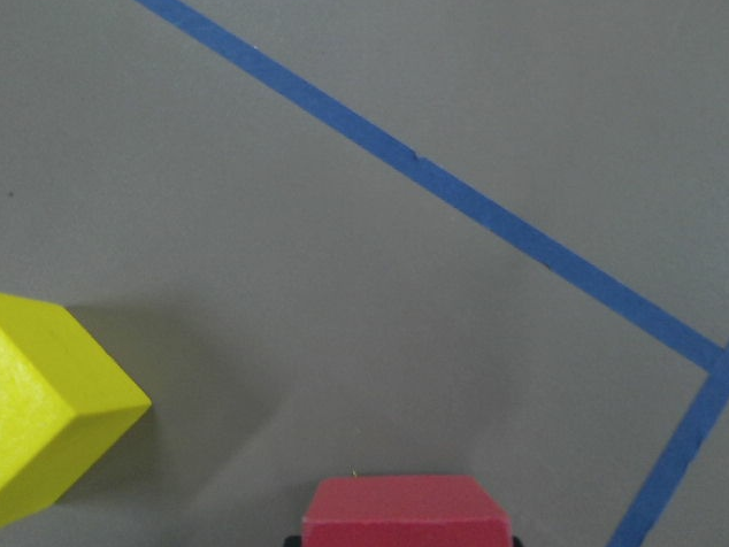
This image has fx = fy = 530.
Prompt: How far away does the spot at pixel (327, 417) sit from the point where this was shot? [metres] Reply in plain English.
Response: The spot at pixel (327, 417) has a depth from the camera of 0.187 m.

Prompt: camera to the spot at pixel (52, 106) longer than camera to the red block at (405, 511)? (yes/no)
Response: yes

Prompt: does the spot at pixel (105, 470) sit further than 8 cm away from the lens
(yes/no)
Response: yes

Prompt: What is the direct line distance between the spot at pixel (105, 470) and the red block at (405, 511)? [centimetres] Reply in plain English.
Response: Measured in 3D, the distance from the spot at pixel (105, 470) to the red block at (405, 511) is 11.2 cm.

